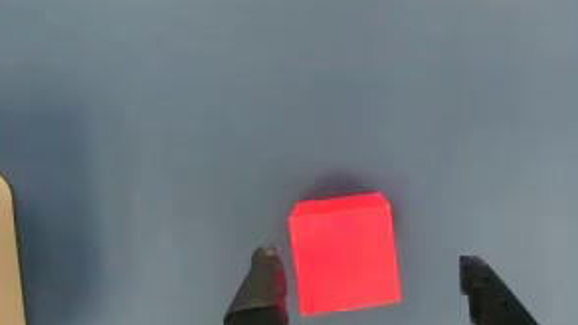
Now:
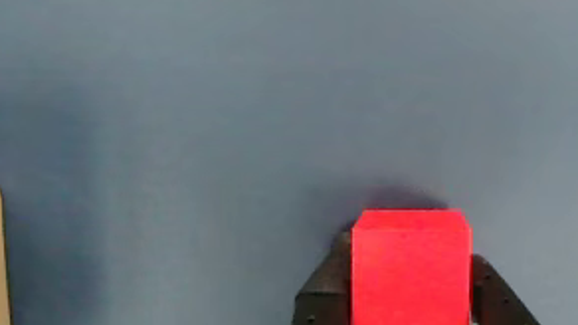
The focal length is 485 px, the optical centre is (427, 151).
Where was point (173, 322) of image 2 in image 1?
[163, 298]
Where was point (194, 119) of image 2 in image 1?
[177, 119]
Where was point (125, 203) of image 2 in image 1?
[117, 194]
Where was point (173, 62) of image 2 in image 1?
[156, 69]
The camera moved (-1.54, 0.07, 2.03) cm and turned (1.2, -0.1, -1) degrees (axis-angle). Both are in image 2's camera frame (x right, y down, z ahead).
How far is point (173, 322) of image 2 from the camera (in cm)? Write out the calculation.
In image 1: (163, 298)
Lens distortion: small
Corrected for the turn = (163, 298) rotated by (-1.2, 0.1, 1) degrees = (160, 304)
Disparity in y = 304 − 322 = -18 px
Pixels from centre = 304 − 151 = 153 px
Depth = (focal length × move down − pixels from centre × move ahead) ÷ disparity = (485 × 0.07 − 153 × 2.03) ÷ (-18) = (33.95 − 310.59) ÷ (-18) = -276.64 ÷ (-18) = 15.4 cm
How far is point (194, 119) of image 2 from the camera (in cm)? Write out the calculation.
In image 1: (177, 119)
Lens distortion: small
Corrected for the turn = (177, 119) rotated by (-1.2, 0.1, 1) degrees = (179, 125)
Disparity in x = 179 − 194 = -15 px
Pixels from centre = 179 − 427 = -248 px
Depth = (focal length × move right − pixels from centre × move ahead) ÷ disparity = (485 × (-1.54) − (-248) × 2.03) ÷ (-15) = (-746.9 − (-503.44)) ÷ (-15) = -243.46 ÷ (-15) = 16.2 cm
